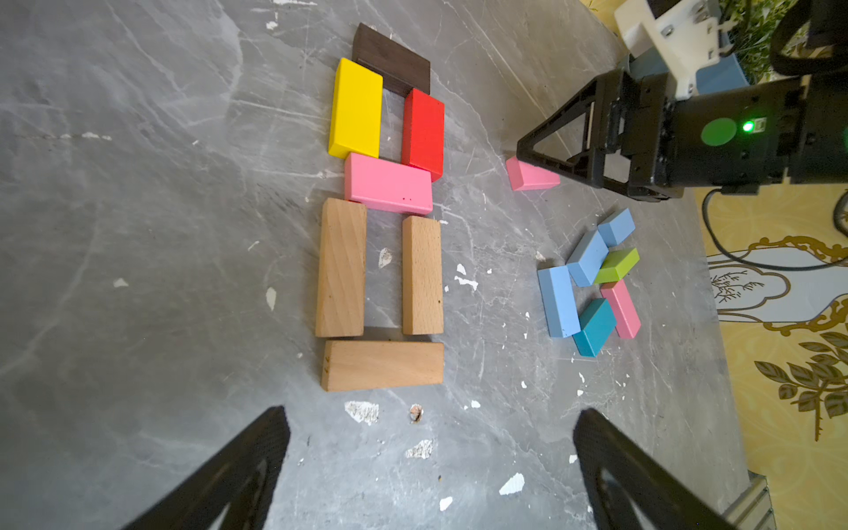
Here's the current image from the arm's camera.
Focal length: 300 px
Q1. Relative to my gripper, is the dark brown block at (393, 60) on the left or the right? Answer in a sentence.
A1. To center on the dark brown block at (393, 60), the arm must translate left.

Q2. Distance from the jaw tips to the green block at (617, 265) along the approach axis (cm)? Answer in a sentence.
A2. Only counting the approach direction, the green block at (617, 265) is forward of the fingertip plane by 21.1 cm.

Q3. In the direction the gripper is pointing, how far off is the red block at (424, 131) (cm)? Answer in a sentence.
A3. The along-axis distance from the fingertips to the red block at (424, 131) works out to 17.3 cm.

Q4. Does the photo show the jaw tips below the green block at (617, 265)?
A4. Yep.

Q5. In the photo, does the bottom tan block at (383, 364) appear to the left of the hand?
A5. Yep.

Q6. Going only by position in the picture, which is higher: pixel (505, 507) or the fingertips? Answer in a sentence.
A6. The fingertips are higher in the picture.

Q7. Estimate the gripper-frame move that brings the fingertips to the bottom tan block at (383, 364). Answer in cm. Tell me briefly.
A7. It's 2.5 cm left, 4.3 cm down and 6.5 cm forward.

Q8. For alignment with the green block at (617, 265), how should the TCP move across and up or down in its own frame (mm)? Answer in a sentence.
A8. It's 201 mm right and 61 mm down in the gripper's frame.

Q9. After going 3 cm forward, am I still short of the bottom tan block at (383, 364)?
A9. Yep.

